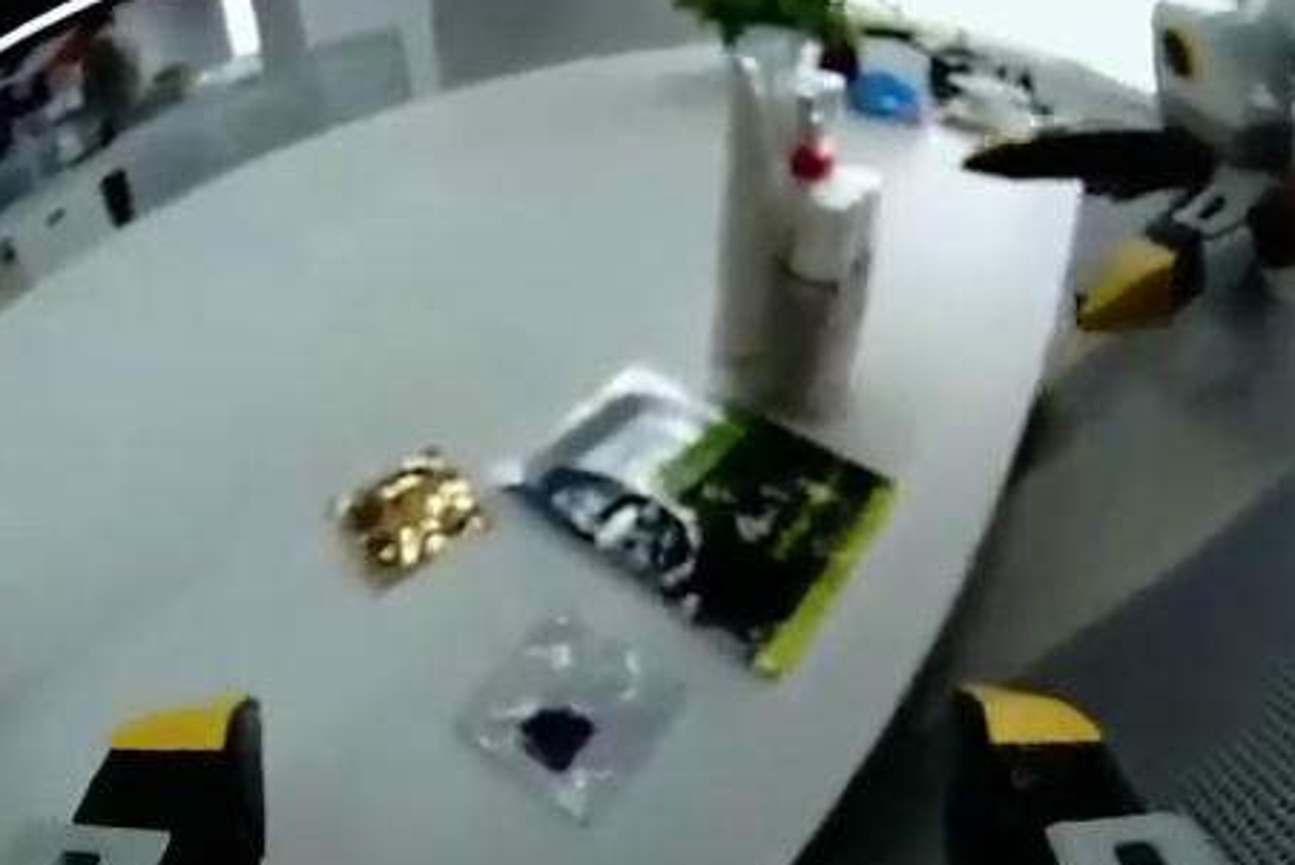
Q: If the arm swaps the places of the green-and-black sachet @ (713, 518) and the gold sachet @ (406, 512), which way does the green-and-black sachet @ (713, 518) travel in the image, left or right?
1. left
2. right
A: 1
Q: After rotating the image 360 degrees, is the gold sachet @ (406, 512) on the right or left of the green-and-black sachet @ (713, 518)?
1. right
2. left
A: 2
